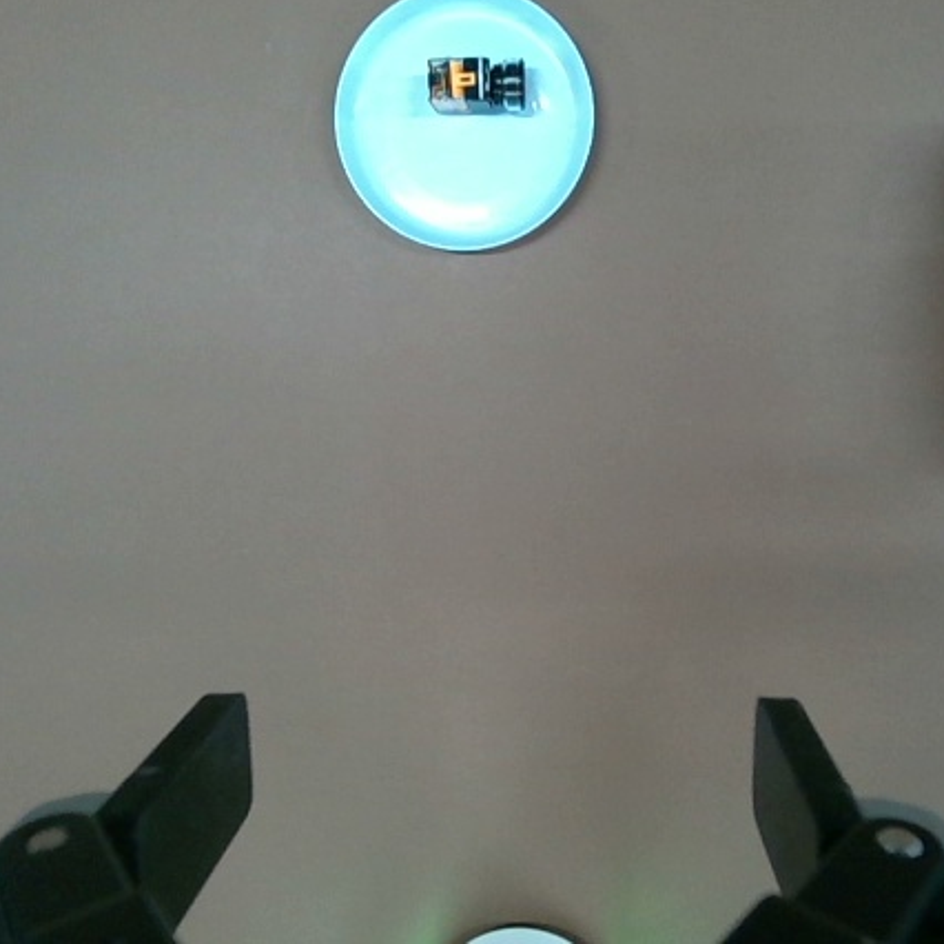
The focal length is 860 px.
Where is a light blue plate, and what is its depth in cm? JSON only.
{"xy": [448, 180], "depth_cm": 62.4}
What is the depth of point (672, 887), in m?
0.684
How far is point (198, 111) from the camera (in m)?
0.632
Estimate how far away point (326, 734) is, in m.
0.682
